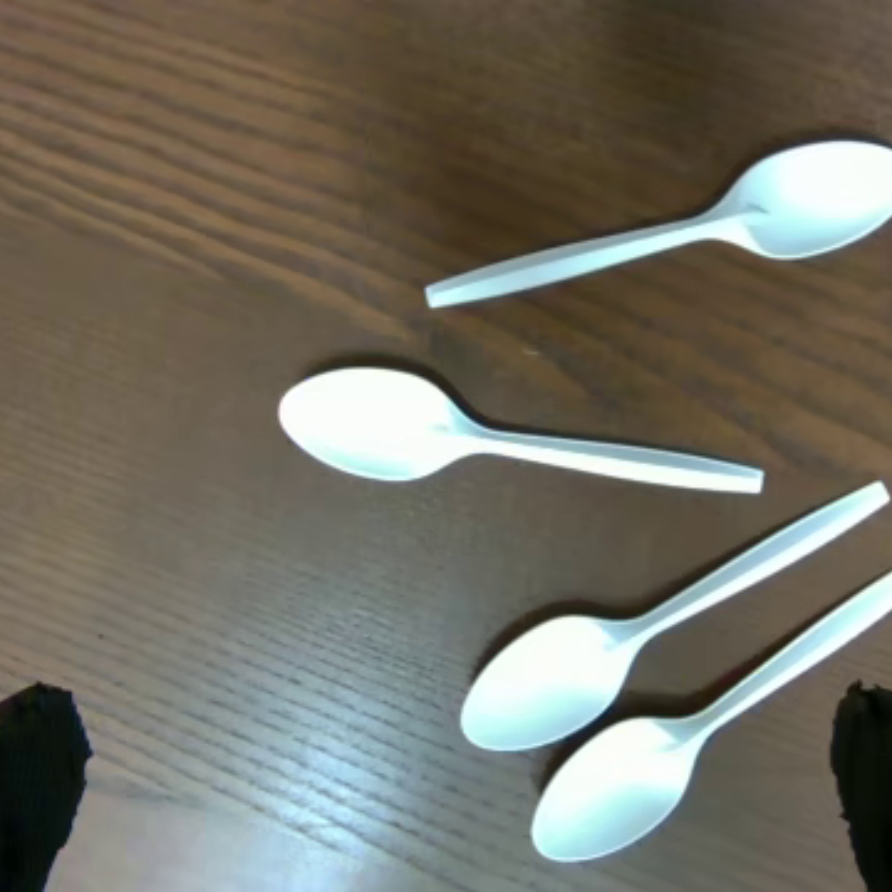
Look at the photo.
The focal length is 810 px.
is the white spoon @ 618,789 more right than the gripper fingers
Write 1 for yes and 0 for no. 1
how much further does the gripper need to advance to be level with the white spoon @ 618,789 Roughly 0.126 m ahead of the tips.
For the hand to aim right at the white spoon @ 618,789, up or down according to its camera? Direction: down.
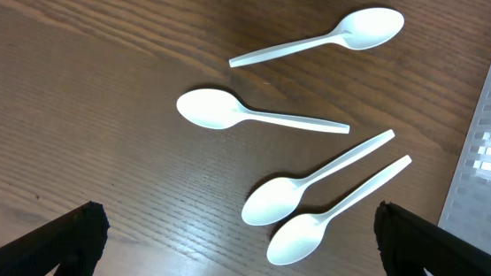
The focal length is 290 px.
is the white spoon @ 295,241 more right than the gripper fingers
Write 1 for yes and 0 for no. 1
how much further does the gripper need to advance to be level with the white spoon @ 295,241 Roughly 0.125 m ahead of the tips.
For the hand to aim right at the white spoon @ 295,241, up or down according to its camera? Direction: down.
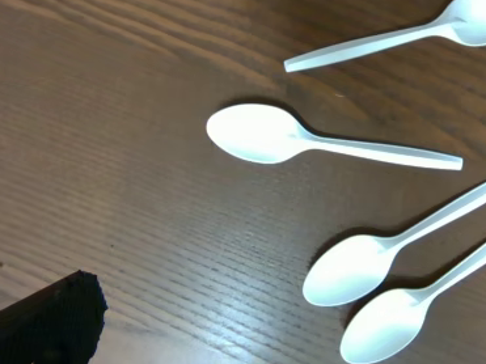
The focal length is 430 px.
is the white spoon @ 257,131 more right than the gripper fingers
Write 1 for yes and 0 for no. 0
how much further does the gripper need to advance to be level with the white spoon @ 257,131 Roughly 0.183 m ahead of the tips.
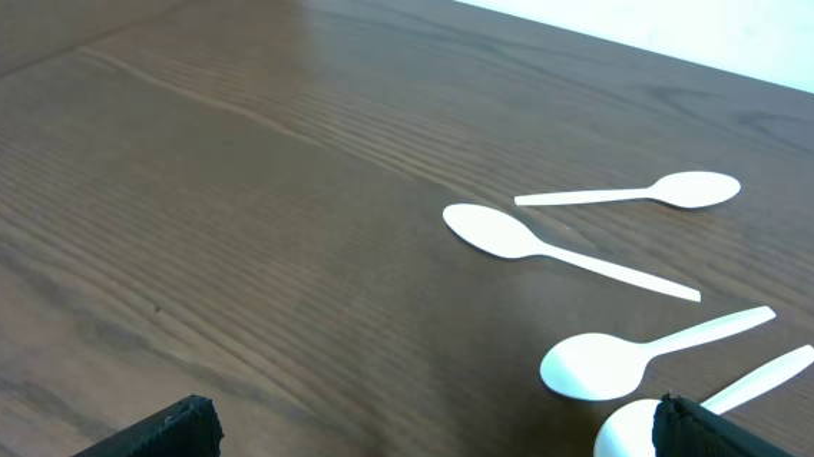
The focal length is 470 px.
is the white spoon @ 624,449 more right than the gripper fingers
Write 1 for yes and 0 for no. 1
how much further does the gripper need to advance to be level with the white spoon @ 624,449 Roughly 0.082 m ahead of the tips.
